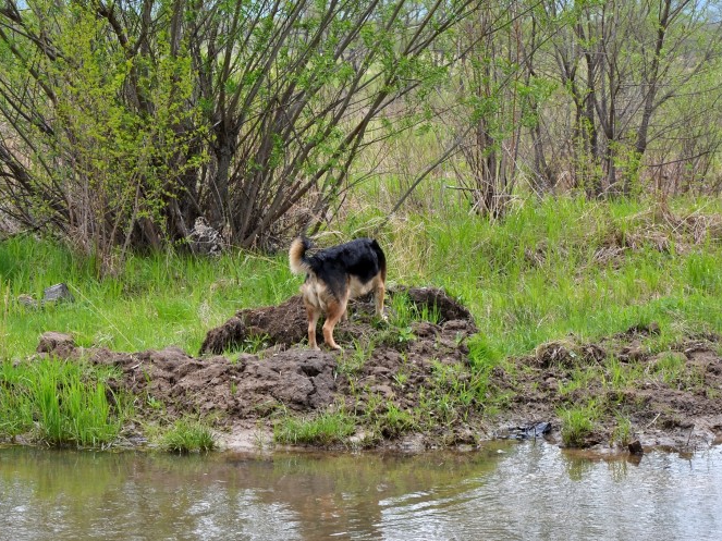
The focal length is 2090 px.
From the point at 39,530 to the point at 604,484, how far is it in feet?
11.5

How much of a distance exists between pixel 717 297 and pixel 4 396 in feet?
25.2

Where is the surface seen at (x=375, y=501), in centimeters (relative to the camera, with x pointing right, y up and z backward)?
(8, -129, -1166)

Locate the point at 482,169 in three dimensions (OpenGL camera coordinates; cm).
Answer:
(145, 121, -2493)

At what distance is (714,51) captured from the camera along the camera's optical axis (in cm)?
2706

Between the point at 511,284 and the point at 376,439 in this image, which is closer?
the point at 376,439

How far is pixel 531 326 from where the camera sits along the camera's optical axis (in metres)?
18.7

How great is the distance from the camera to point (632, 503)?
11.5m

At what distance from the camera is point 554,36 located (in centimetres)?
2605

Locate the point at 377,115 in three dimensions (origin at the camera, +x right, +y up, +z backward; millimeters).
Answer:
(190, 1802, -24390)

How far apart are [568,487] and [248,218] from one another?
11285mm

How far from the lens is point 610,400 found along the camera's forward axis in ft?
50.0

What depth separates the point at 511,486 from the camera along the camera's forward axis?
1226 centimetres

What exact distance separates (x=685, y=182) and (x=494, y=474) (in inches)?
590

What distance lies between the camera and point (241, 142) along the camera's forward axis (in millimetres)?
22989

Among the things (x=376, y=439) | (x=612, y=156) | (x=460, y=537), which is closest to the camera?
(x=460, y=537)

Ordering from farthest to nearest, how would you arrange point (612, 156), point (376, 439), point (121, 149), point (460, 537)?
point (612, 156)
point (121, 149)
point (376, 439)
point (460, 537)

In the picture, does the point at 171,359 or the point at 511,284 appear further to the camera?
the point at 511,284

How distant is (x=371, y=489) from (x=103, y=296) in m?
8.95

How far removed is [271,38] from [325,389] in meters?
7.74

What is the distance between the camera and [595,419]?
48.5 ft

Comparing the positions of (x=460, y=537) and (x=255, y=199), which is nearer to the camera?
(x=460, y=537)

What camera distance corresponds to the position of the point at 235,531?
10.6 m
